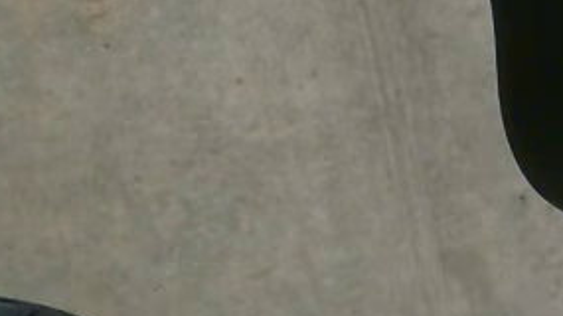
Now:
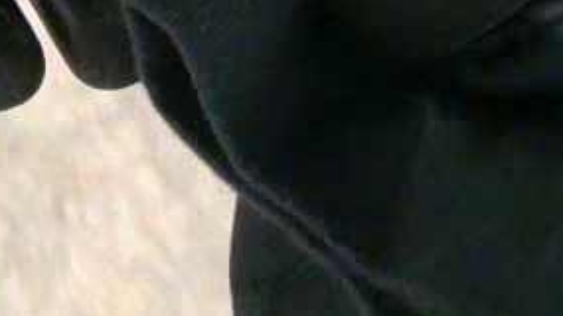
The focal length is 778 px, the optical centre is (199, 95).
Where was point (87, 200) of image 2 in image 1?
[262, 216]
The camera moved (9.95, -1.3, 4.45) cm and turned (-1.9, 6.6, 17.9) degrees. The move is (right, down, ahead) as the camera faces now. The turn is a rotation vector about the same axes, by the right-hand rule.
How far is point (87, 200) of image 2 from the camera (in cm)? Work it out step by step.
Same point in image 1: (262, 216)
Lens distortion: small
Corrected for the turn = (262, 216) rotated by (1.9, -6.6, -17.9) degrees = (203, 178)
Shift in x = 203 - 87 = 116 px
Pixels from centre = 203 - 199 = 4 px
Depth = (focal length * move right - pixels from centre * move ahead) / shift = (778 * 9.95 - 4 * 4.45) / 116 = (7741.1 - 17.8) / 116 = 7723.3 / 116 = 66.6 cm
